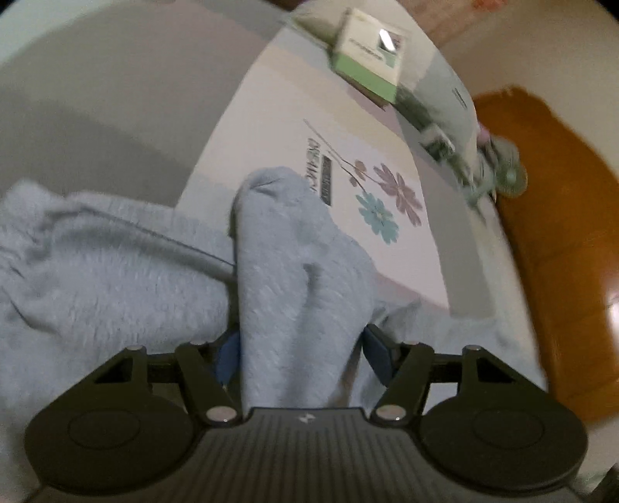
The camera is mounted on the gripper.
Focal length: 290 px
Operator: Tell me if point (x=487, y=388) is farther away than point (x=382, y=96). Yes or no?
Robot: no
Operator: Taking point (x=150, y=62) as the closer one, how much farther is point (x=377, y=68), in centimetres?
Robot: Point (x=377, y=68) is farther by 33.6 centimetres.
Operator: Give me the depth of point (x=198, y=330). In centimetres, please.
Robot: Close to 14.1 centimetres.
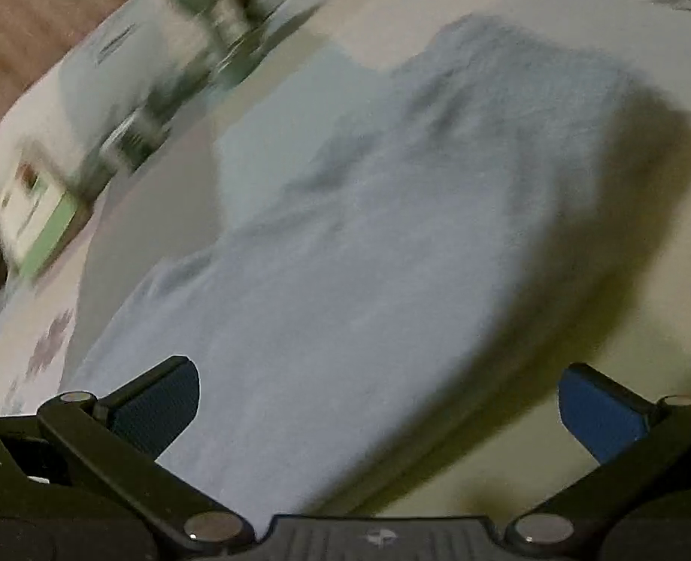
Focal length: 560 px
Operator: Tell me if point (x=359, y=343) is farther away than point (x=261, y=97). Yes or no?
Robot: no
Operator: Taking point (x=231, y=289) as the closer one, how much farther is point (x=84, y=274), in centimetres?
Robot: Point (x=84, y=274) is farther by 33.0 centimetres.
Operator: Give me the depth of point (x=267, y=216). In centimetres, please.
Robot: Close to 35.2 centimetres.
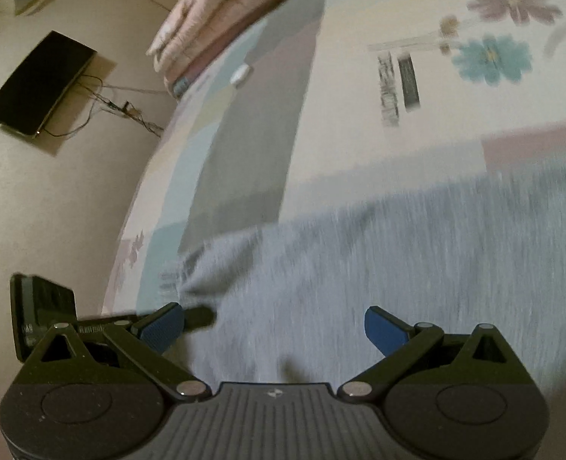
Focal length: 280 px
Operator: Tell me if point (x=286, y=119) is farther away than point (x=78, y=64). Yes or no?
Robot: no
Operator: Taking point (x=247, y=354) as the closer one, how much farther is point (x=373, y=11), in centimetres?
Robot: Point (x=373, y=11) is farther by 6.8 centimetres.
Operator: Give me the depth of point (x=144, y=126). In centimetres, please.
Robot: Close to 156.5 centimetres.
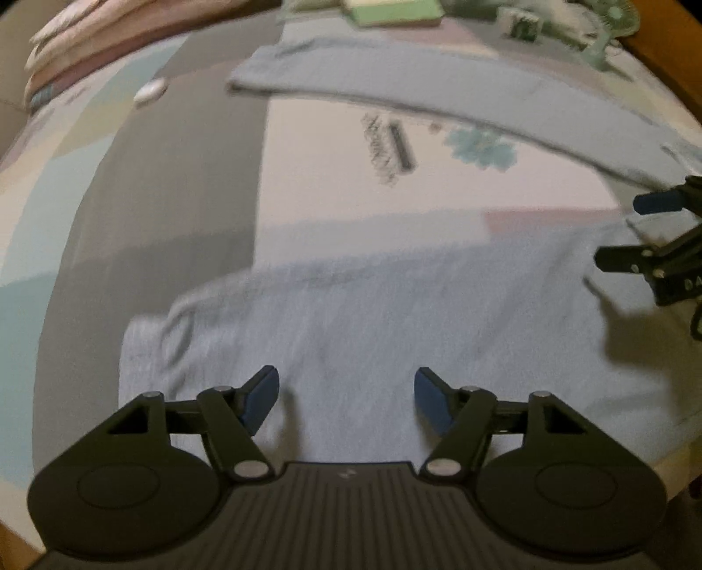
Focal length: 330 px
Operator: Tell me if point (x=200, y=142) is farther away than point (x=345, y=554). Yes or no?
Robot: yes
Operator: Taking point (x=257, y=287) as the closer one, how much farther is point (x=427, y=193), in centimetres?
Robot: Point (x=427, y=193) is farther by 3.4 centimetres.
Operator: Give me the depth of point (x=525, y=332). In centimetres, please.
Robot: Close to 19.0 centimetres.
